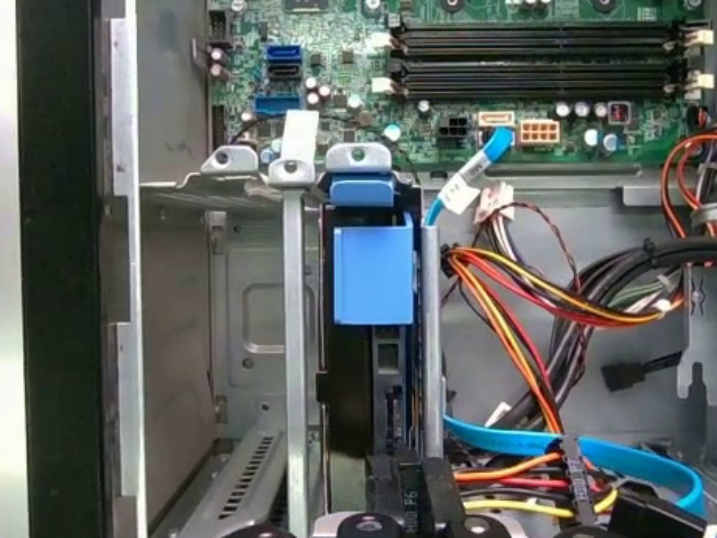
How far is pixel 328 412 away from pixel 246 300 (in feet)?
0.529

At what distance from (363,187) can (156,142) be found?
0.404 feet

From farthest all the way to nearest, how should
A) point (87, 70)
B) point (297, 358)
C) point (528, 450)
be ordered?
1. point (528, 450)
2. point (297, 358)
3. point (87, 70)

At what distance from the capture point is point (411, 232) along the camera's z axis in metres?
0.165

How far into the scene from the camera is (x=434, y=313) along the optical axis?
17.6 cm

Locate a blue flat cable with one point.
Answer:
(629, 459)

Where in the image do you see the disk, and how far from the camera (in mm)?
(372, 272), 165 mm

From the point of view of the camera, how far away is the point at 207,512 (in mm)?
221

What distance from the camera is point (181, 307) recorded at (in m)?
0.272

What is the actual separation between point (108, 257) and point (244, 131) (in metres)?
0.160

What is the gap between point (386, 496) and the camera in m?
0.146

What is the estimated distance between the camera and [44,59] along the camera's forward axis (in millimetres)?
148

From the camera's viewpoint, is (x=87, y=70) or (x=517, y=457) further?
(x=517, y=457)

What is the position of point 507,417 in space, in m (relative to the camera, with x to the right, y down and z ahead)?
(0.060, 0.059, 0.246)

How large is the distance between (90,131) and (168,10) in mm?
130

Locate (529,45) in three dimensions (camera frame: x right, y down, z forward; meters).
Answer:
(0.083, -0.108, 0.292)

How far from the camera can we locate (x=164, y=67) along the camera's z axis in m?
0.251

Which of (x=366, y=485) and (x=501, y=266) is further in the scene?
(x=501, y=266)

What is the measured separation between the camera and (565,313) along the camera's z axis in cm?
24.1
